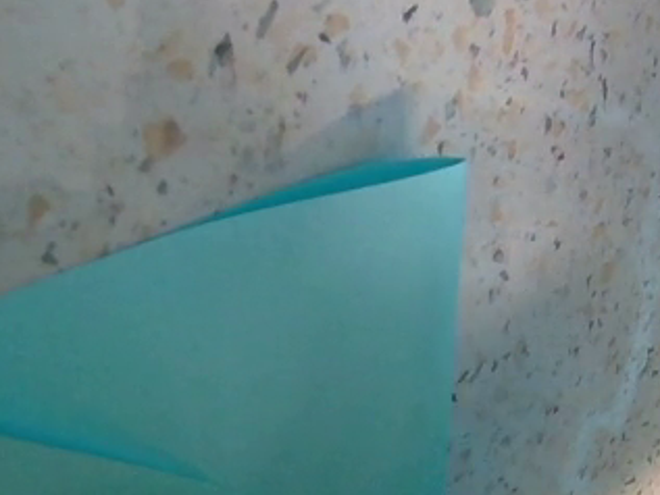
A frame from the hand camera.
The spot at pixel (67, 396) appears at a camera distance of 7 cm.
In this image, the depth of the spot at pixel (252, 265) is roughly 8 cm.
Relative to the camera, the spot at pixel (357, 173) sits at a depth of 8 cm.
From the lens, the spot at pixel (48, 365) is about 6 cm away.
